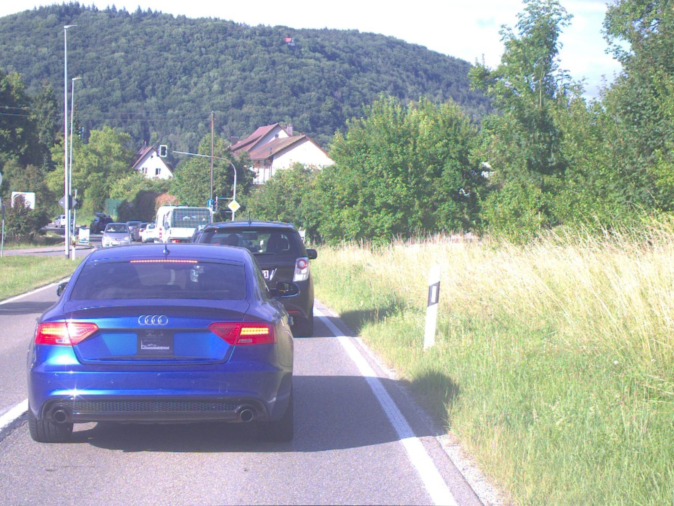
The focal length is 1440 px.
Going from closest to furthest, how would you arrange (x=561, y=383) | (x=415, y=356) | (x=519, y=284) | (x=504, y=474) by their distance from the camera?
(x=504, y=474) < (x=561, y=383) < (x=415, y=356) < (x=519, y=284)

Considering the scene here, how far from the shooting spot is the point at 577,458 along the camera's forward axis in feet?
28.6

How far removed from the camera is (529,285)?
20.2 m

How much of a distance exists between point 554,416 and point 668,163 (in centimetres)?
1436

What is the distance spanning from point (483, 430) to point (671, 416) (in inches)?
50.0

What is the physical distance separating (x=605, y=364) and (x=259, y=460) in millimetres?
4691

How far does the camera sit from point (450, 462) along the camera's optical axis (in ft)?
31.0

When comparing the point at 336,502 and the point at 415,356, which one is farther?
the point at 415,356

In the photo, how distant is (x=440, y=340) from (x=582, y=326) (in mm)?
1619

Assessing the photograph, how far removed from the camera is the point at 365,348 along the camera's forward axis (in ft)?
60.4

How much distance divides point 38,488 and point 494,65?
1795 inches

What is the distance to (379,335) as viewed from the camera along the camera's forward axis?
19293 millimetres

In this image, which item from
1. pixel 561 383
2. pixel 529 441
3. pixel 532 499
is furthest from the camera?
pixel 561 383

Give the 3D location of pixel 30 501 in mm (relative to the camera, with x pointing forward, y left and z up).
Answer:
(8016, 1706, -1372)

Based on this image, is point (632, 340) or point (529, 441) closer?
point (529, 441)

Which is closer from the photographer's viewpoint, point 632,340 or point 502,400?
point 502,400

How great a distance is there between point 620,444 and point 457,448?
5.67 feet

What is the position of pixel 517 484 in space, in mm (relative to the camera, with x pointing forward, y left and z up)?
(8317, -1038, -1320)

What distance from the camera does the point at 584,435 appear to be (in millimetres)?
9000

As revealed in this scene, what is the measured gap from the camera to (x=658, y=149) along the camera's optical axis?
24.2 metres

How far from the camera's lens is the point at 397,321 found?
2035 cm

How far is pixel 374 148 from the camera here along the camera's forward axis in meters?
58.4

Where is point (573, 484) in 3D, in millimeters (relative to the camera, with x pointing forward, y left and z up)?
(7991, -1303, -1268)
